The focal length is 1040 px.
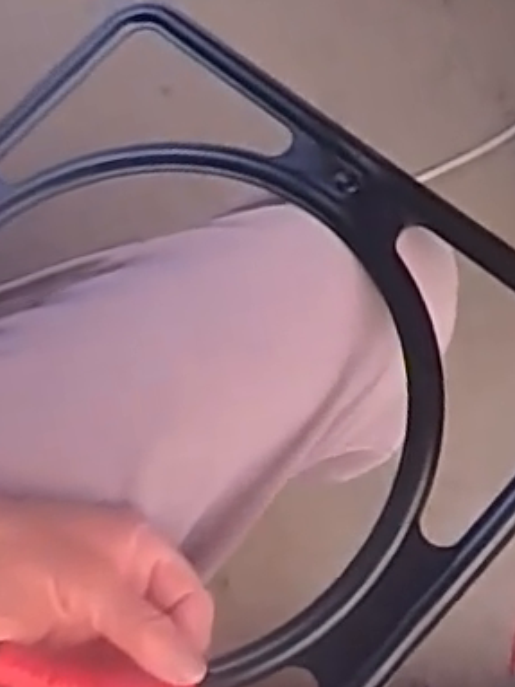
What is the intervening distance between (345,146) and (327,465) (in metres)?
0.182

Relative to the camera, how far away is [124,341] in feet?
1.623

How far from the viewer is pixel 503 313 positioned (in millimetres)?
796

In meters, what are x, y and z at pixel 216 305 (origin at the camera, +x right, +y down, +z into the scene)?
(-0.019, -0.017, 0.495)

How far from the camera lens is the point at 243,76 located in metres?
0.532

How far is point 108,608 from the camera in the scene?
41.4cm

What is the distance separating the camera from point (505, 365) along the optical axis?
806mm

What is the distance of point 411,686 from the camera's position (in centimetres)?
88.7

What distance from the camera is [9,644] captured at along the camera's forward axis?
1.457 feet

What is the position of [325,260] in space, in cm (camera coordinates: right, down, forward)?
(3.3, -3.8, 49.5)

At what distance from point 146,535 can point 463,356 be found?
41.7 centimetres

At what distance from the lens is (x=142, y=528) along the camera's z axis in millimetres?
459

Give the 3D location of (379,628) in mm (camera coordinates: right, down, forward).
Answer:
(50, 118, 422)

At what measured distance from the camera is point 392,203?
0.496 meters
